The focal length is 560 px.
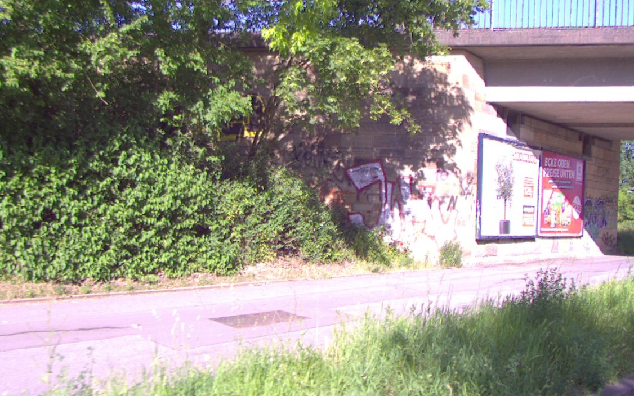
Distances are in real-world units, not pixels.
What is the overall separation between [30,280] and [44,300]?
674 millimetres

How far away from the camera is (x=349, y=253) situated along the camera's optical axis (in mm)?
13094

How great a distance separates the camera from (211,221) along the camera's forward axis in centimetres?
1007

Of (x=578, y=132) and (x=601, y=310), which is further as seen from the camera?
(x=578, y=132)

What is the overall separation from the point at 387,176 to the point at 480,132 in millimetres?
2784

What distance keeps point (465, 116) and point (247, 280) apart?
799cm

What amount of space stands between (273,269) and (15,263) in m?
4.74

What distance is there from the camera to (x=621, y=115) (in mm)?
18678

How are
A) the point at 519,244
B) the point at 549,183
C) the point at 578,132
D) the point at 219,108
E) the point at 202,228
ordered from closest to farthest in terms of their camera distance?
1. the point at 219,108
2. the point at 202,228
3. the point at 519,244
4. the point at 549,183
5. the point at 578,132

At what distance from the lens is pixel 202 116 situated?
9.56 m

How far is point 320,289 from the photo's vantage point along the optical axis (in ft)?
31.5

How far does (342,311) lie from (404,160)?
25.9 feet

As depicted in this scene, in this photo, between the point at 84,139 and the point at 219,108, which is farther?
the point at 219,108

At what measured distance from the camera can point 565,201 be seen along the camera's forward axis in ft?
64.4

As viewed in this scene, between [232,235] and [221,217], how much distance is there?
1.49ft

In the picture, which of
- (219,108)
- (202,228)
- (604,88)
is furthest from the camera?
(604,88)

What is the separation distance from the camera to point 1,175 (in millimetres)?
7433

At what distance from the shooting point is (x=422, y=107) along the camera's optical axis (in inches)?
593

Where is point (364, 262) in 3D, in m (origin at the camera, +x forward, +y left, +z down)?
(12.72, -1.05, 1.40)

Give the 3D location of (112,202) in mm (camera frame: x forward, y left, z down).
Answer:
(8882, 3355, 72)

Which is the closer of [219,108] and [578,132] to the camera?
[219,108]

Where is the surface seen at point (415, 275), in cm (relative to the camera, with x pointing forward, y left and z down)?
(1246, -213, 164)

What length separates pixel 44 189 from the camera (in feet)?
25.2
